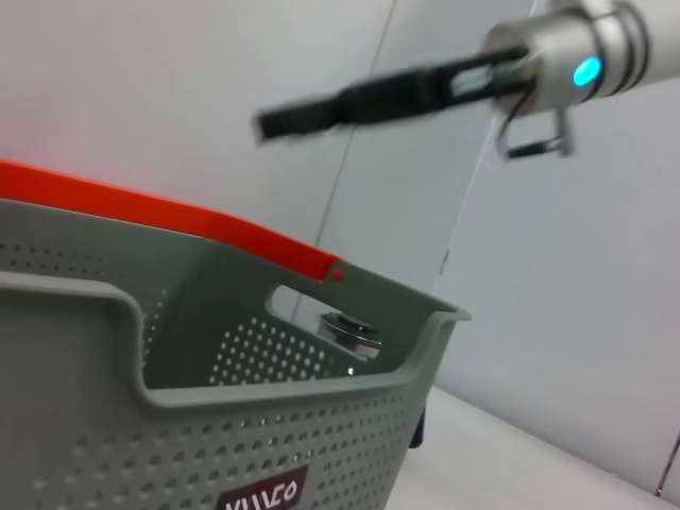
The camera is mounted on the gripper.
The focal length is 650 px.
(1) checking depth order, the point at (111, 277) or the point at (85, 317) nearer the camera?
Solution: the point at (85, 317)
(2) What distance separates the point at (45, 436) from the camera (metres)?
Solution: 0.194 m
(3) In terms of distance to the camera, which is greater: the point at (215, 98) or the point at (625, 456)?
Solution: the point at (625, 456)
